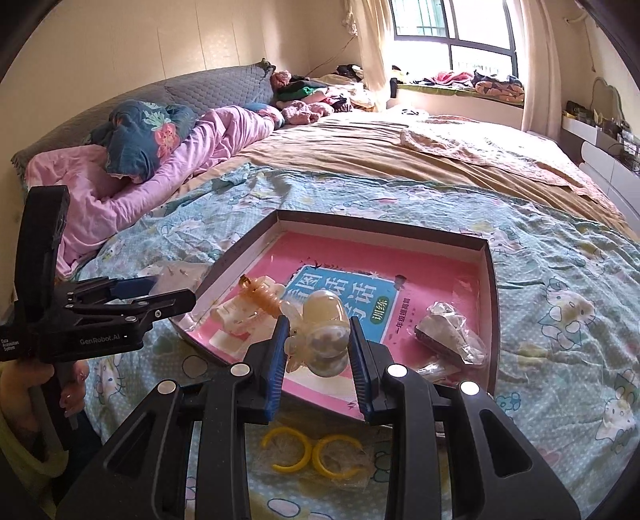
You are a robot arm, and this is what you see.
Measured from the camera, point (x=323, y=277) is 0.289 m away.
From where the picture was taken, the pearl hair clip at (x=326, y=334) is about 0.112 m away.
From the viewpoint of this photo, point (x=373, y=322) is 0.232 m away.
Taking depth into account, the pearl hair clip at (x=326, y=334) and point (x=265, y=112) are 1.432 m apart.
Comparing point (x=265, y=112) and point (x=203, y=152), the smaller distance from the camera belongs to point (x=203, y=152).
